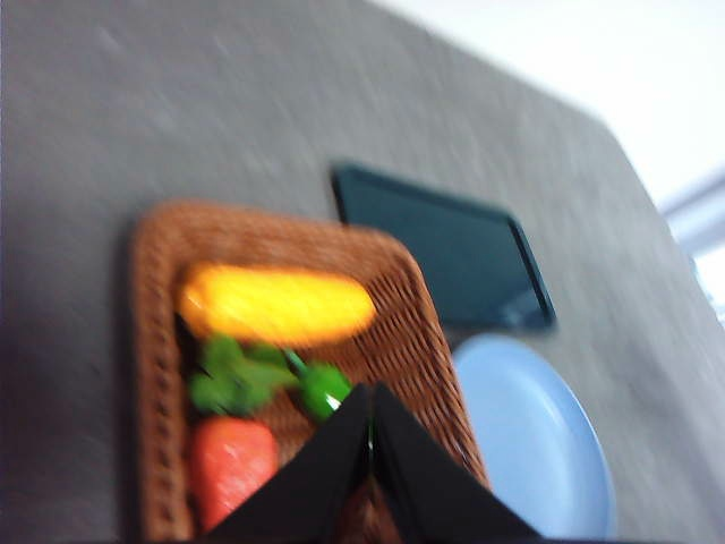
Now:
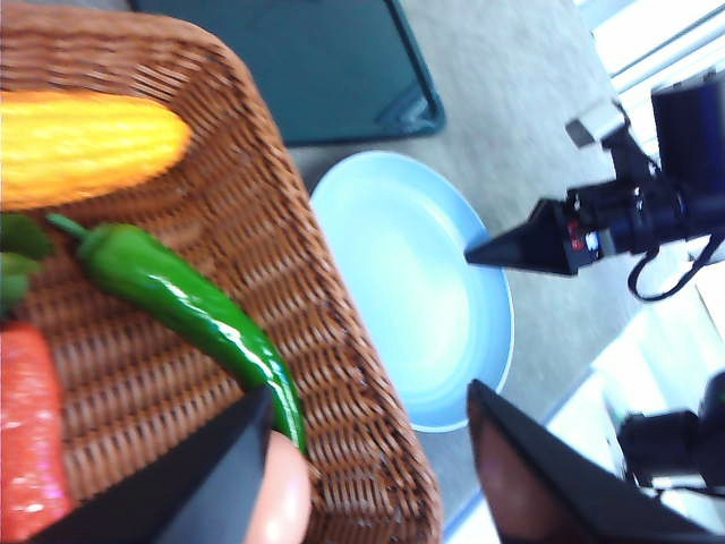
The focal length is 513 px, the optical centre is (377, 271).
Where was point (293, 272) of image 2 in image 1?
[436, 427]
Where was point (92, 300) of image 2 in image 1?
[289, 418]
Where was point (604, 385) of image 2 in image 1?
out of view
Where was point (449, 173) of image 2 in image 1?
[557, 369]
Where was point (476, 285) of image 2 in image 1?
[580, 477]
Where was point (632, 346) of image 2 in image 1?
out of view
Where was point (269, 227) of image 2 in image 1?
[419, 384]
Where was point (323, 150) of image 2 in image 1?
[452, 329]
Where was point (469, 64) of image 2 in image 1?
[577, 279]
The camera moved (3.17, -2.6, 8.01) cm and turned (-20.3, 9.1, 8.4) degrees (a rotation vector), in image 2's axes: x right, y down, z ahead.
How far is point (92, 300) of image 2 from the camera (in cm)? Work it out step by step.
Same point in image 1: (289, 418)
Lens distortion: small
Corrected for the turn = (289, 418) rotated by (20.3, -9.1, -8.4) degrees = (216, 252)
Shift in x = 216 − 92 = 124 px
Pixels from centre = 216 − 377 = -161 px
Depth = (focal length × move right − pixels from centre × move ahead) ÷ shift = (513 × 3.17 − (-161) × 8.01) ÷ 124 = (1626.21 − (-1289.61)) ÷ 124 = 2915.82 ÷ 124 = 23.5 cm
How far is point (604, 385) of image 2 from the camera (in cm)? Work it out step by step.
Same point in image 1: out of view, so can't triangulate
Estimated depth ≈ 53.4 cm
